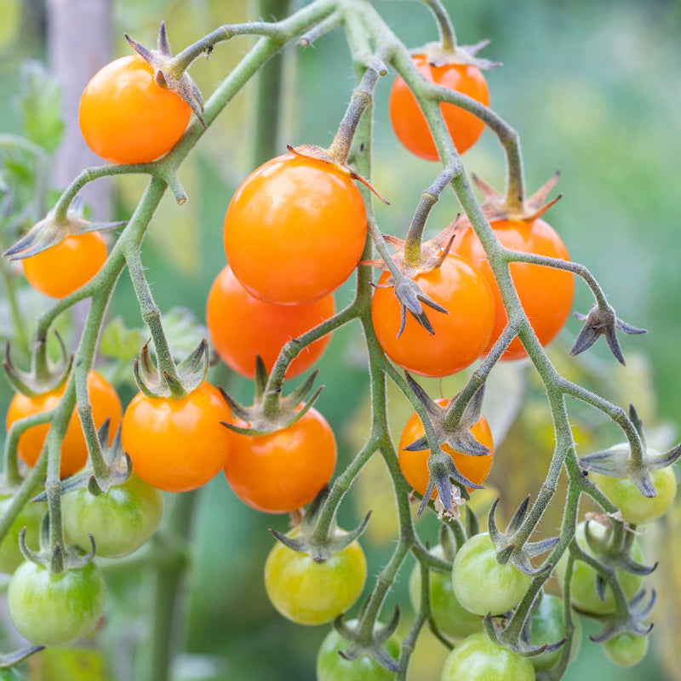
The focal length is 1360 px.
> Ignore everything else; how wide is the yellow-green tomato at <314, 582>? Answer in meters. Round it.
0.02 m.
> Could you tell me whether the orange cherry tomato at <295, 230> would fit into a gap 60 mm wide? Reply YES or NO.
YES.
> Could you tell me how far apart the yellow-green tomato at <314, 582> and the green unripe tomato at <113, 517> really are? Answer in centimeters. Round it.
4 cm.
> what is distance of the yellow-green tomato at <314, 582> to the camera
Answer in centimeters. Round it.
27 cm.
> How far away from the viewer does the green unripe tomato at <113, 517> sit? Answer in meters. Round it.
0.27 m.
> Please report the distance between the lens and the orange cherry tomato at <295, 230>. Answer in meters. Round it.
0.25 m.
